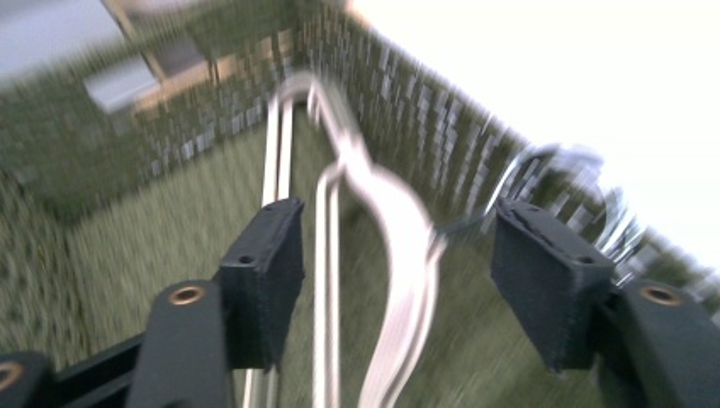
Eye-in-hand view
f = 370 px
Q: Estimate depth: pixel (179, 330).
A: approx. 0.059 m
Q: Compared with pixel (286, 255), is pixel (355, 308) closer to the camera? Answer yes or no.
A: no
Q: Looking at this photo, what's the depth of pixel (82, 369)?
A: approx. 0.061 m
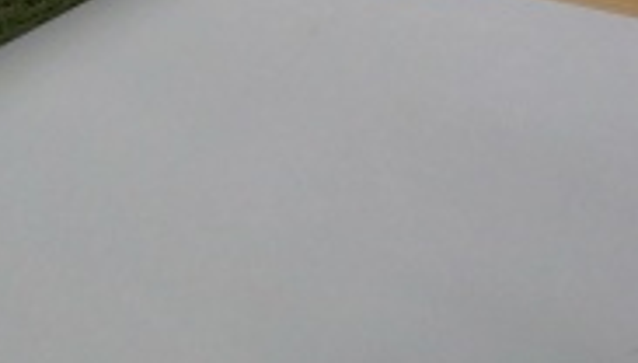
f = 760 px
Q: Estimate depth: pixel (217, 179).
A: approx. 0.355 m
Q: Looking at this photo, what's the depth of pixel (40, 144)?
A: approx. 0.390 m
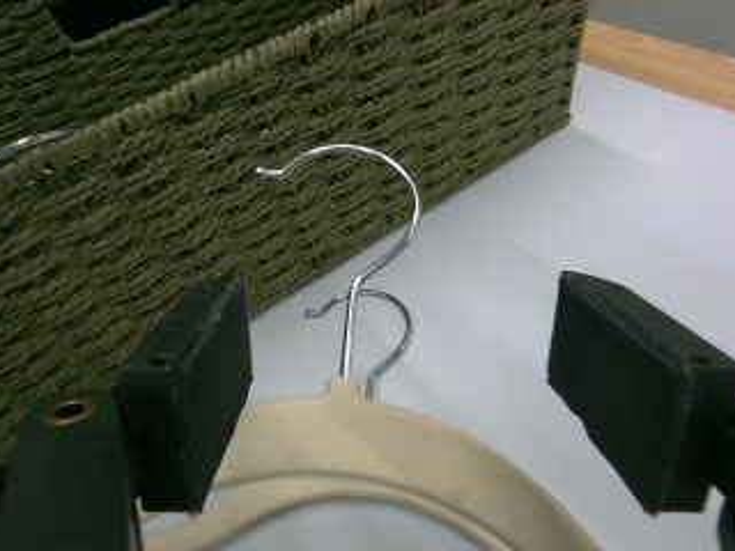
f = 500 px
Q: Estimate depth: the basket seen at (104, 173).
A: approx. 0.170 m
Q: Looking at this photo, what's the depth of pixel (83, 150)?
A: approx. 0.162 m
